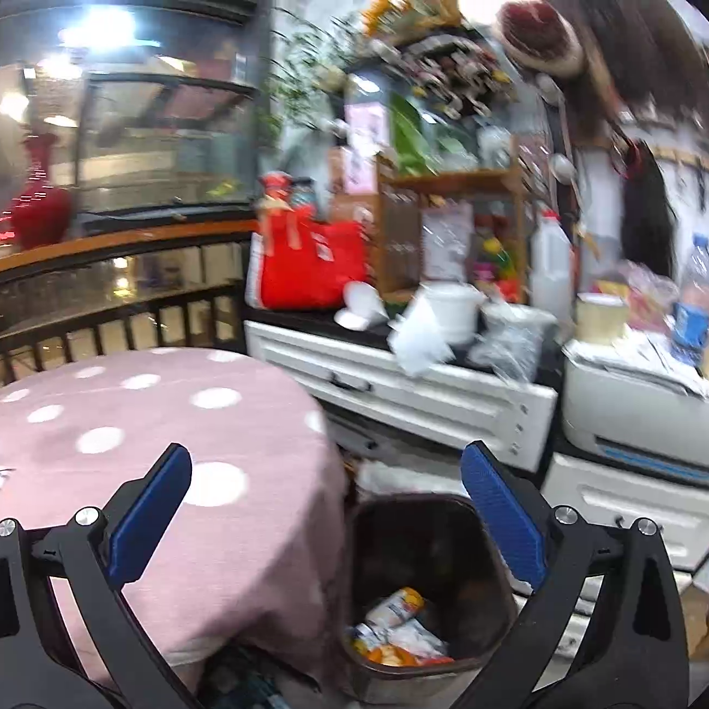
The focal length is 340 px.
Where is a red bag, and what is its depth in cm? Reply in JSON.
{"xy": [300, 266], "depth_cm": 78.0}
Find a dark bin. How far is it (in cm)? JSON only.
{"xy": [431, 545], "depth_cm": 49.1}
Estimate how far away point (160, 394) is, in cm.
49.2
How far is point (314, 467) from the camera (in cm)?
31.7
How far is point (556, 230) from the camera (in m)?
0.53
